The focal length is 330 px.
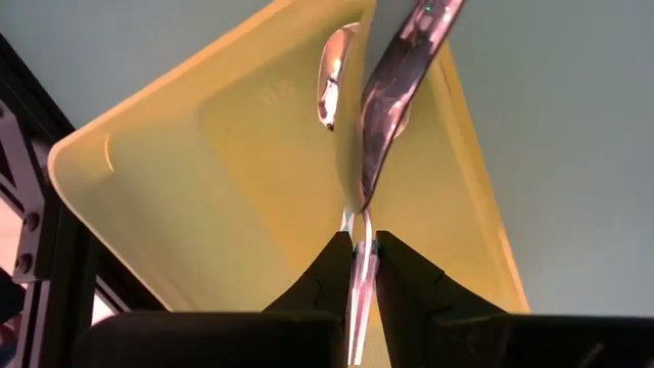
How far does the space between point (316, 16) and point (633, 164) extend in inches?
5.32

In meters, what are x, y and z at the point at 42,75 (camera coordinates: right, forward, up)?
(-0.143, 0.162, 0.055)

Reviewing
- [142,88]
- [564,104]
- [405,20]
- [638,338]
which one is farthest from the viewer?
[142,88]

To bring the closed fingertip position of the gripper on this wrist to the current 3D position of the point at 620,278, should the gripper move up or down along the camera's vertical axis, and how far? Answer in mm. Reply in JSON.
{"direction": "down", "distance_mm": 25}

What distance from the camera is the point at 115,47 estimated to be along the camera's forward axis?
0.147 m

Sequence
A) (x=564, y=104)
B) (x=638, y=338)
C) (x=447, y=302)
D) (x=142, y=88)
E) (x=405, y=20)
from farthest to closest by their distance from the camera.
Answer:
(x=142, y=88)
(x=564, y=104)
(x=405, y=20)
(x=447, y=302)
(x=638, y=338)

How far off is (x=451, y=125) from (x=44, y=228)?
19.1 centimetres

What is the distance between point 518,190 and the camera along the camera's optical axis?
0.144 m

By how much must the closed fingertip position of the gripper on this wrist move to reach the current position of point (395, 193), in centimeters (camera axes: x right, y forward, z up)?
(2.1, 4.8, 1.6)

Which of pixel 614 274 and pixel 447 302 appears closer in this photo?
pixel 447 302

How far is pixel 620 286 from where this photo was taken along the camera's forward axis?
159mm

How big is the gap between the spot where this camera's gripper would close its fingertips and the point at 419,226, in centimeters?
6.5

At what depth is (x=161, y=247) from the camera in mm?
131

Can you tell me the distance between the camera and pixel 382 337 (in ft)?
0.630

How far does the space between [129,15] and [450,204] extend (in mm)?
163

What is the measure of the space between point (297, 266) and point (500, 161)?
0.123 m

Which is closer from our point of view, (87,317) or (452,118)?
(452,118)

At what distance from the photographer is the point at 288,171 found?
163 millimetres

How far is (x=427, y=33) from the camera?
9.1 cm

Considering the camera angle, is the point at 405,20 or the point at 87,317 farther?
the point at 87,317

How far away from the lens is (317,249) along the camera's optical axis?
0.187m

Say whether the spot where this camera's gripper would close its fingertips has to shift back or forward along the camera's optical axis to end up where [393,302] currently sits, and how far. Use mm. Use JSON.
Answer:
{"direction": "back", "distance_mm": 32}

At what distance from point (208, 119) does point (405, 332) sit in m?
0.130

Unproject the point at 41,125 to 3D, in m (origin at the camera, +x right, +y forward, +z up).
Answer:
(-0.145, 0.164, 0.031)

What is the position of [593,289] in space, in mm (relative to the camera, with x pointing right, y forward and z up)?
(131, 163, -51)

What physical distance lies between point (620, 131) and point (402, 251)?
10.3cm

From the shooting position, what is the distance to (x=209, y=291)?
0.148 metres
